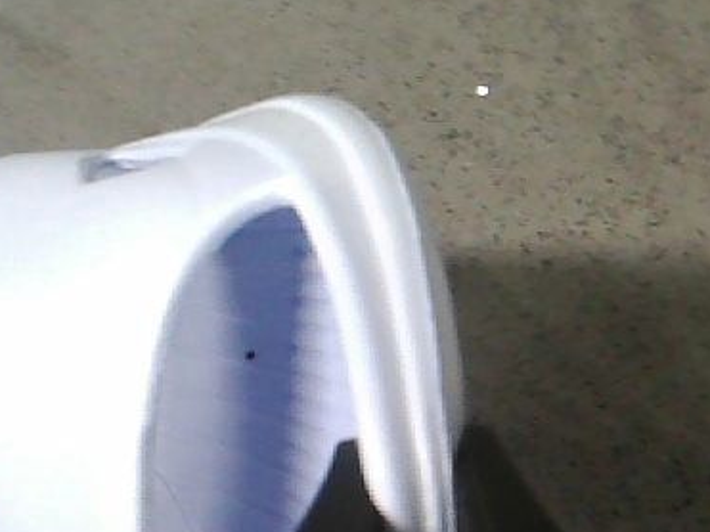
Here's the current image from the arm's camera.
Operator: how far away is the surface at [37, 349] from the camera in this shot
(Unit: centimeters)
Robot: 12.6
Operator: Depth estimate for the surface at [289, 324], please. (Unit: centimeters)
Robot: 14.4
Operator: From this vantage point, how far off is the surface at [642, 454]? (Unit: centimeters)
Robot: 28.5
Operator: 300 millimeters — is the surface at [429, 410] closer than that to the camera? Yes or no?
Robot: Yes
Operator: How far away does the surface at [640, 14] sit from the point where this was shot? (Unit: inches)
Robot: 14.4
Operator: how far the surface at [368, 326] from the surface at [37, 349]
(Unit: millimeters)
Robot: 48
